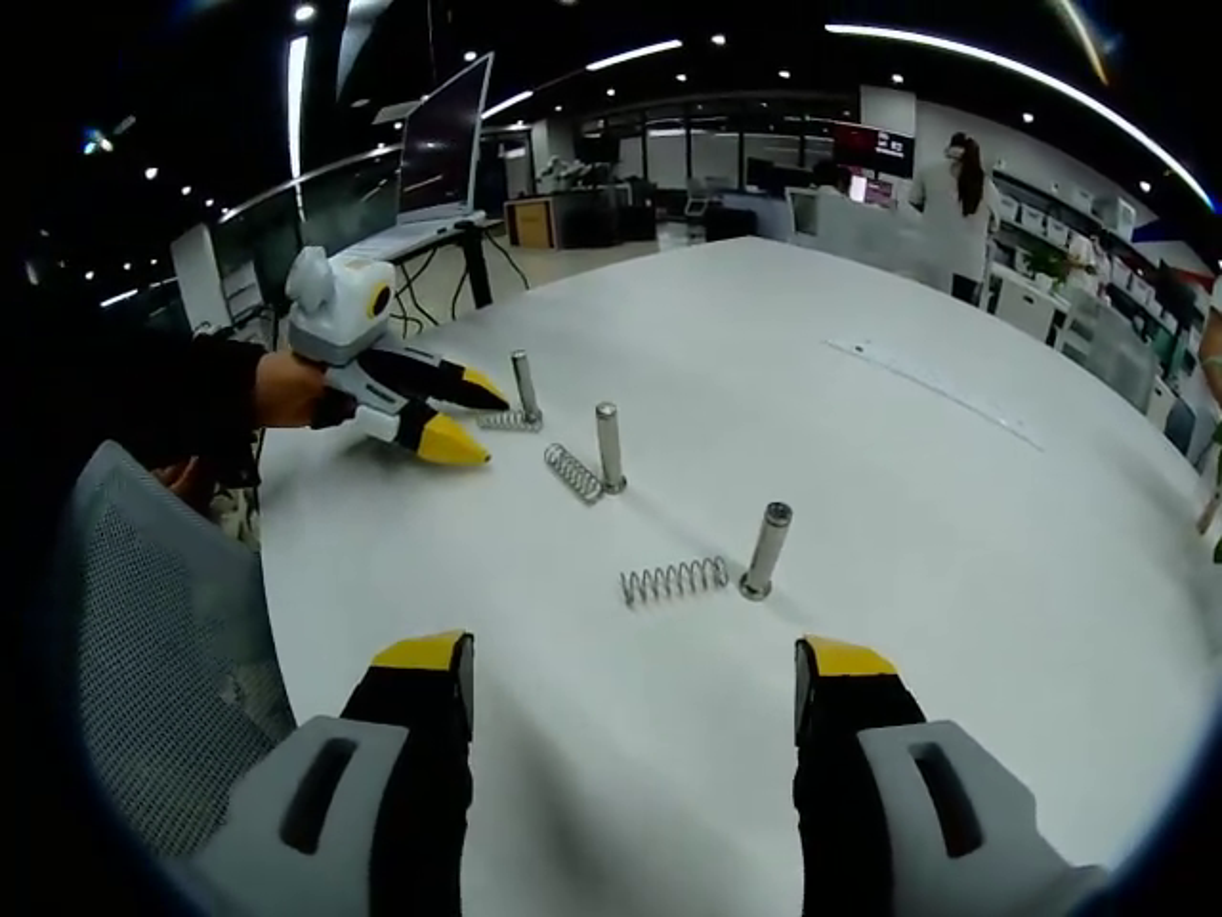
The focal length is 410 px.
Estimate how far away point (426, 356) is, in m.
0.296
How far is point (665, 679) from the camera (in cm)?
16.2
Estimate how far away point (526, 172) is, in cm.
467.4
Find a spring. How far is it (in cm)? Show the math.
Position in the image: (701, 574)
Edges: (624, 590), (727, 570)
Size in the image = sqrt((727 - 624)**2 + (590 - 570)**2) = 105 px
Real size ~ 5.4 cm
Depth = focal length * real size / size in the image = 410 * 5.4 / 105 = 21.1 cm
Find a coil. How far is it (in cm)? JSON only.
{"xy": [520, 421], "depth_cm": 31.4}
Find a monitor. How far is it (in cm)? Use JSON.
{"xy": [440, 157], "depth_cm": 41.7}
